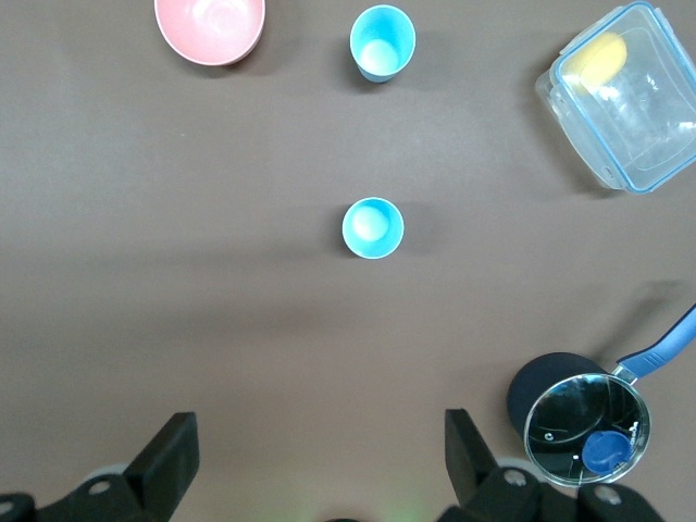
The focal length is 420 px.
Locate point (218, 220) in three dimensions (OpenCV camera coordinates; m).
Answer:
(-0.192, -0.062, 0.610)

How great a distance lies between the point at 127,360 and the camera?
2.134ft

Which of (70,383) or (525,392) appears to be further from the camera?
(70,383)

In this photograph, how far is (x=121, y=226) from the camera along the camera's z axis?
61.3cm

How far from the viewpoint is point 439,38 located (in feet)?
1.842

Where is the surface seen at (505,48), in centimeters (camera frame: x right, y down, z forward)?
(20.8, -28.9, 56.2)

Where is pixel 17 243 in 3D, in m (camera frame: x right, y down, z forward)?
(-0.494, -0.029, 0.619)

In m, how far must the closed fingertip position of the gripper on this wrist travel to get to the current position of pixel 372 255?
0.422

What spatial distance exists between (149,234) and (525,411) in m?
0.596

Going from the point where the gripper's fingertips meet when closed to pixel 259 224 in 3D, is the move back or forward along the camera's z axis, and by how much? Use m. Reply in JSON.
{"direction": "forward", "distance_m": 0.446}

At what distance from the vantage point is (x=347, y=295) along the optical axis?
0.627m

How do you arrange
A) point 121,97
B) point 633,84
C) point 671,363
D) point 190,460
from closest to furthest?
point 190,460 < point 633,84 < point 121,97 < point 671,363

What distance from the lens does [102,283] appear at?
62.8 cm

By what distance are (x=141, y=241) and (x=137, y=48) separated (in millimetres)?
267

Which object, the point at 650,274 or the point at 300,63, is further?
the point at 650,274

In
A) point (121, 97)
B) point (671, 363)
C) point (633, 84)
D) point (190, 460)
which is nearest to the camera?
point (190, 460)

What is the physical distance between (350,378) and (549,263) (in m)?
0.344

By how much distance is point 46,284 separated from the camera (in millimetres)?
629

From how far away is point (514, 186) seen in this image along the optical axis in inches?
23.43

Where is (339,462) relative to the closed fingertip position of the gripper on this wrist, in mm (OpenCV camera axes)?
(-7, 264, 513)

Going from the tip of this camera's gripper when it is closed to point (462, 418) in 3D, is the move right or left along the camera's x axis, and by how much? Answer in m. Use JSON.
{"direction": "right", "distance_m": 0.048}

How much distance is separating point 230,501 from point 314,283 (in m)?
0.401

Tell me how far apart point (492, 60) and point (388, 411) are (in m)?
0.533

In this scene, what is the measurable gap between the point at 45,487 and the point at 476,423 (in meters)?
0.717

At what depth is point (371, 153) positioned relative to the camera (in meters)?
0.590

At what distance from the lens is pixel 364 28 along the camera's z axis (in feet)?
1.733

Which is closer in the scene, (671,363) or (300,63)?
(300,63)
